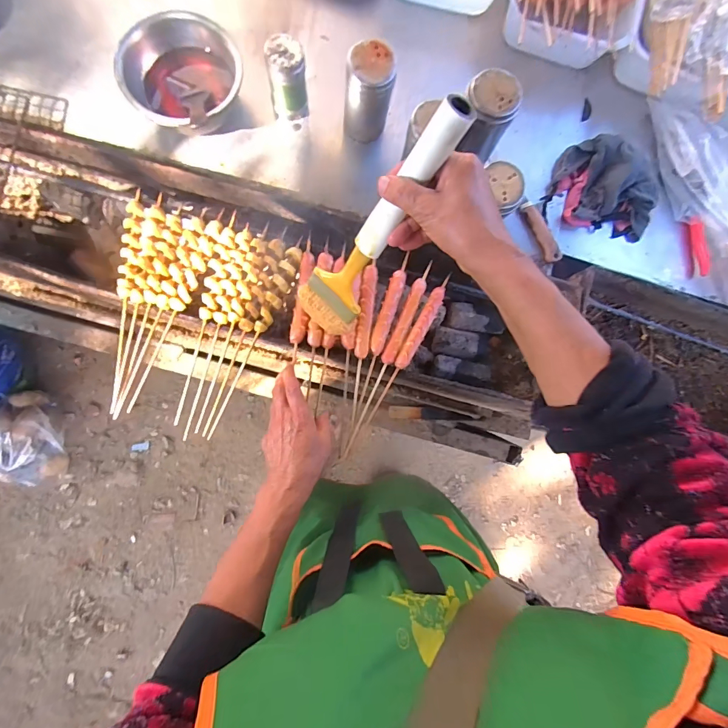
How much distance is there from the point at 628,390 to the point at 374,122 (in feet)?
1.604

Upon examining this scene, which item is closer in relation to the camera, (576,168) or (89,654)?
(576,168)

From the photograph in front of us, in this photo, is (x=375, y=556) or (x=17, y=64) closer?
(x=375, y=556)

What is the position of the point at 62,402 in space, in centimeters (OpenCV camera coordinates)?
(-92.7, 11.9, 117.8)

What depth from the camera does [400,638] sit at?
25.3 centimetres

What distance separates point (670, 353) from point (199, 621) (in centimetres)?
76.1

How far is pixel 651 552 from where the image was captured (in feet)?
0.773

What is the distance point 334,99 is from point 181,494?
3.778ft

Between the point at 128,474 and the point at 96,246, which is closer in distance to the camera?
the point at 96,246

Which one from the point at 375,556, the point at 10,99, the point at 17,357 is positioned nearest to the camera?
the point at 375,556

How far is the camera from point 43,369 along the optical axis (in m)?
1.157

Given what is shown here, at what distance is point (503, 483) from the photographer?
1301mm

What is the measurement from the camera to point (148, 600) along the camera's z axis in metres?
1.152

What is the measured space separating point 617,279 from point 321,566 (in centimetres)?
57.0

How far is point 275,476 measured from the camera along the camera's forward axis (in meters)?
0.434

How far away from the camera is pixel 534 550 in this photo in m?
1.279

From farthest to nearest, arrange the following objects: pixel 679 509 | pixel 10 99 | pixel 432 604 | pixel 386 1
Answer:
1. pixel 386 1
2. pixel 10 99
3. pixel 432 604
4. pixel 679 509

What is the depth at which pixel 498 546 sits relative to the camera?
4.227 feet

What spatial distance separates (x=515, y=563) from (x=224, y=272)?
130.3 centimetres

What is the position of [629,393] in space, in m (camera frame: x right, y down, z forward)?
(0.175, 0.019, 0.253)

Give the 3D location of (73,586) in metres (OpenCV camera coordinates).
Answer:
(-0.857, 0.655, 1.127)

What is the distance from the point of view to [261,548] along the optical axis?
15.00 inches

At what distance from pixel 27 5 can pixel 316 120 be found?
424 millimetres
